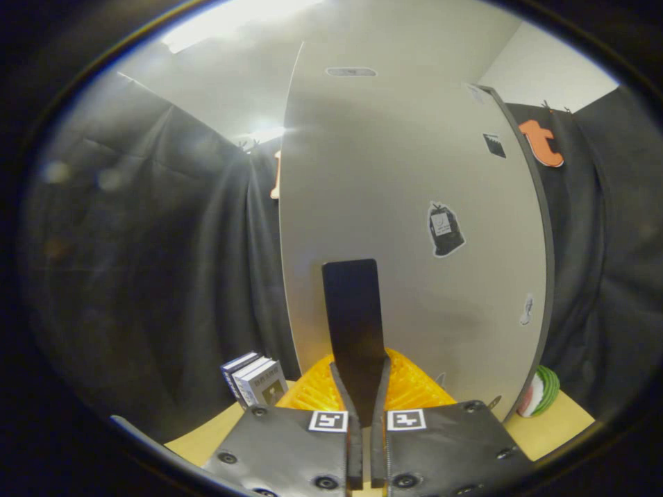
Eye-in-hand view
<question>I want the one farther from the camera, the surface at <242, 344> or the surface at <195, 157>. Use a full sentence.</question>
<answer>Between the surface at <242, 344> and the surface at <195, 157>, the greater distance from the camera belongs to the surface at <242, 344>.</answer>
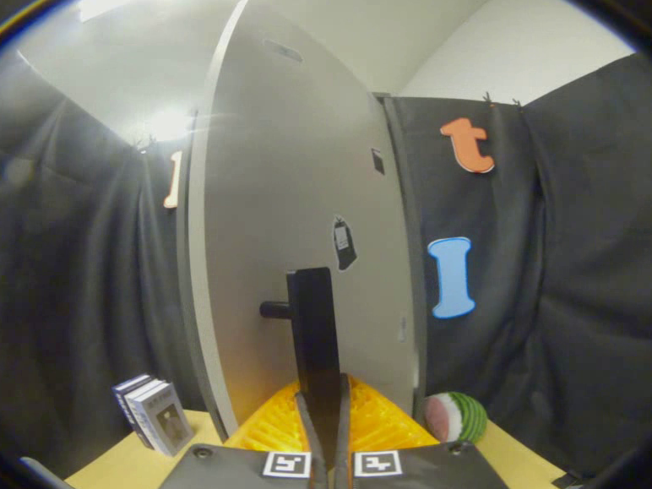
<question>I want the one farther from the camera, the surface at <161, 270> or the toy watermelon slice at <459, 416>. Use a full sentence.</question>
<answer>Between the surface at <161, 270> and the toy watermelon slice at <459, 416>, the greater distance from the camera belongs to the surface at <161, 270>.</answer>
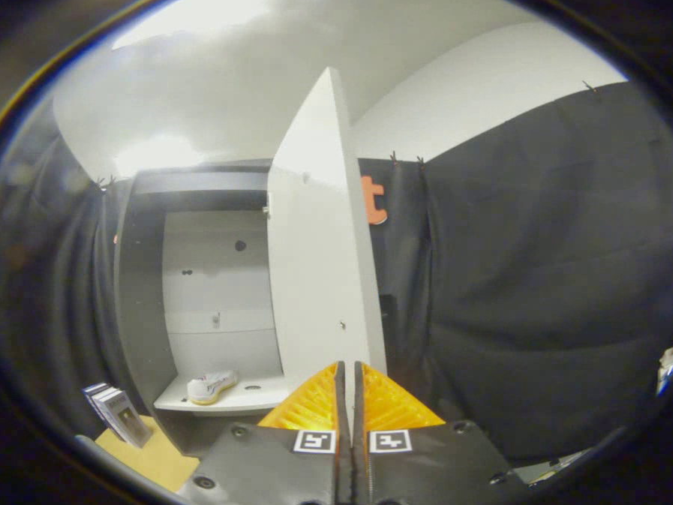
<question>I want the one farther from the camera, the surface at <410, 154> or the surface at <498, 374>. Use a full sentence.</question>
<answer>Between the surface at <410, 154> and the surface at <498, 374>, the greater distance from the camera belongs to the surface at <410, 154>.</answer>
